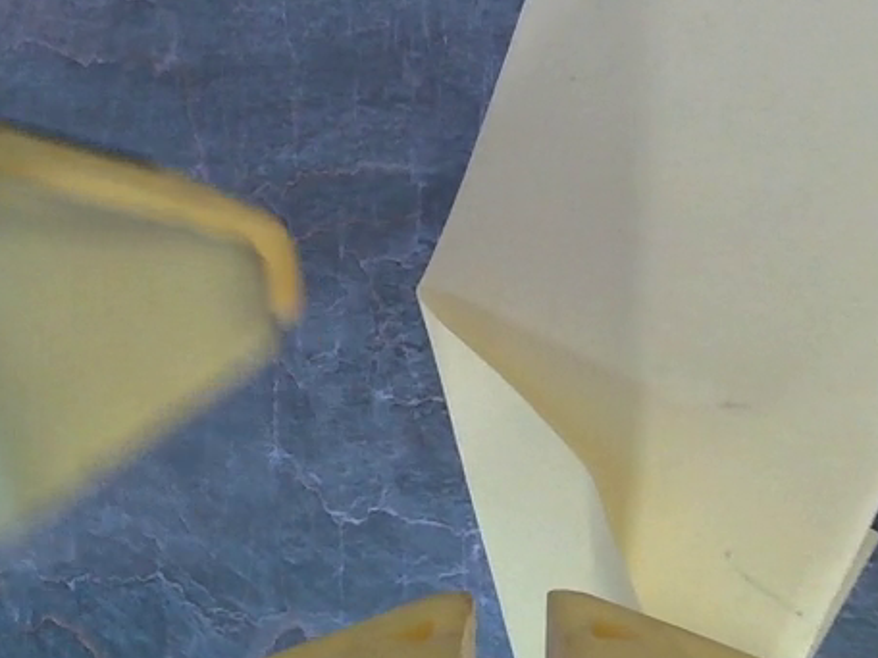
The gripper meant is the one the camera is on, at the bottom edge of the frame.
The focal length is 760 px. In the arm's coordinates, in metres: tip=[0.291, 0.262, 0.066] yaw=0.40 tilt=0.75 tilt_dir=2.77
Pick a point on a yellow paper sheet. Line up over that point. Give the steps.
Yellow paper sheet: at (782, 112)
Spot straight below the gripper: (660, 555)
Offset right in the picture ≈ 0.022 m
Offset up in the picture ≈ 0.075 m
Picture right, in the arm's axes = (cos(yaw), sin(yaw)) = (cos(0.40), sin(0.40)) = (0.921, 0.389)
Picture up, in the arm's axes = (-sin(yaw), cos(yaw)) = (-0.389, 0.921)
Move = offset right · picture right + offset up · picture up = 0.022 · (0.921, 0.389) + 0.075 · (-0.389, 0.921) = (-0.009, 0.078) m
Target = tip + move = (0.291, 0.262) + (-0.009, 0.078) = (0.282, 0.340) m
Length of the move = √((-0.009)² + 0.078²) = 0.079 m
Lined up before the move (within 0.02 m)? 0.079 ≥ 0.02, so no
